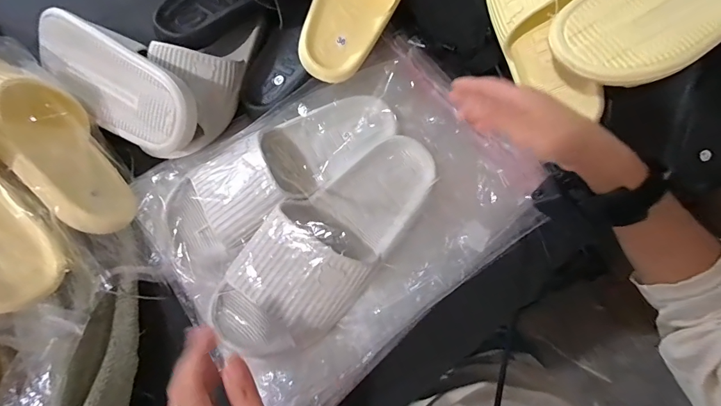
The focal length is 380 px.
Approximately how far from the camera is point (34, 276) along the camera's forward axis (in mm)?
358

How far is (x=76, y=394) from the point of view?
13.39 inches

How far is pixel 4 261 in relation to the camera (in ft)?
1.14

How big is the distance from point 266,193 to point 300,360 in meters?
0.17

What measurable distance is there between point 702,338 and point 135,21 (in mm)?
737

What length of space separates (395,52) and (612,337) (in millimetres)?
1058

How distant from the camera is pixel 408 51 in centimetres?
49.1

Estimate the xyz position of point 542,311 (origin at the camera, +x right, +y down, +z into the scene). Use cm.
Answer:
(56.1, 33.4, 117.0)

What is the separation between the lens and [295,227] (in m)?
0.34

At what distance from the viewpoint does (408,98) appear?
47.7cm

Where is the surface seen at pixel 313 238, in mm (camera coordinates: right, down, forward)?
(-42, 32, 342)

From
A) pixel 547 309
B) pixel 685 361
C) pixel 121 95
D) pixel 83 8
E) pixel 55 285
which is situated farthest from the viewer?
pixel 547 309

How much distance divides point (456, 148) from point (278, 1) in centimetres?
30.5

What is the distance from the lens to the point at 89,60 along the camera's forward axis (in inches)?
17.37

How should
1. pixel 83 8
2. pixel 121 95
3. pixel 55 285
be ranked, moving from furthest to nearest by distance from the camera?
pixel 83 8 > pixel 121 95 > pixel 55 285

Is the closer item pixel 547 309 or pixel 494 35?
pixel 494 35

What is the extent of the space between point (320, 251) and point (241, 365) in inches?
4.41

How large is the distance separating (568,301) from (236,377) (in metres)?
1.13

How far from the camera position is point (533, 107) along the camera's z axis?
1.045ft

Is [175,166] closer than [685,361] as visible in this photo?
No

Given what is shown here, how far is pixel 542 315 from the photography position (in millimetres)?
1173

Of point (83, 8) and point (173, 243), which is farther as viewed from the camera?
point (83, 8)

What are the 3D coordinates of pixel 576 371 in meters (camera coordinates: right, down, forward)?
(0.635, 0.496, 1.118)
